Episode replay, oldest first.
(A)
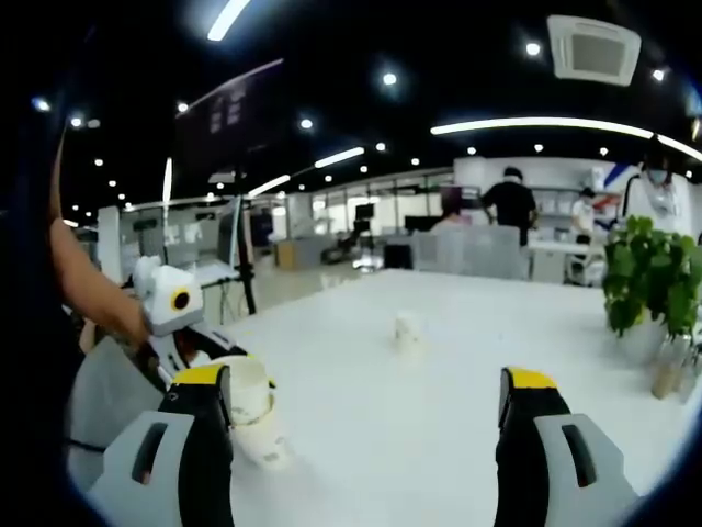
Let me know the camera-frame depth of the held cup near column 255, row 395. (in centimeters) Estimated at 17.0cm.
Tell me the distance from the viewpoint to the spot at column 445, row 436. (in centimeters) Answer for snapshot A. Looks like 23.4cm.
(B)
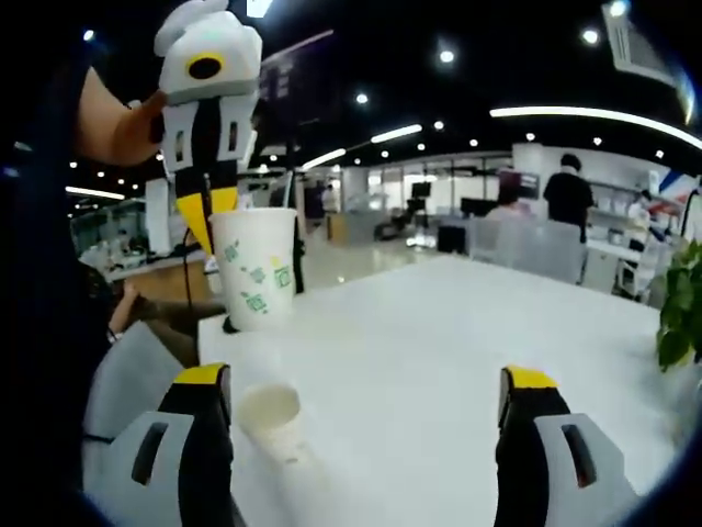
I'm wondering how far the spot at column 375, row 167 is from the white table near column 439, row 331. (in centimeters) Best guess: 585.8cm.
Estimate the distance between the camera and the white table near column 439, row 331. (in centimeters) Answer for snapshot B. Its depth is about 50.9cm.
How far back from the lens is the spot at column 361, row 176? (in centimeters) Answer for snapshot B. Roughly 579.1cm.
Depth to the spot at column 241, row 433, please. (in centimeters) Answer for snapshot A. Maybe 16.8cm.
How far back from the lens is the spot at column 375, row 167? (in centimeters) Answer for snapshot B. 567.4cm or so.
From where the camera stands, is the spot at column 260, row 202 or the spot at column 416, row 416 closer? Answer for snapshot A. The spot at column 416, row 416.
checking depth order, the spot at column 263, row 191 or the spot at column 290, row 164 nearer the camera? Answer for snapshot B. The spot at column 290, row 164 is the nearer one.
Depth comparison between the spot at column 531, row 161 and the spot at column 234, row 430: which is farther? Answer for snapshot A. The spot at column 531, row 161 is further.
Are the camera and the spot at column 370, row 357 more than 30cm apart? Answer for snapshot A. yes
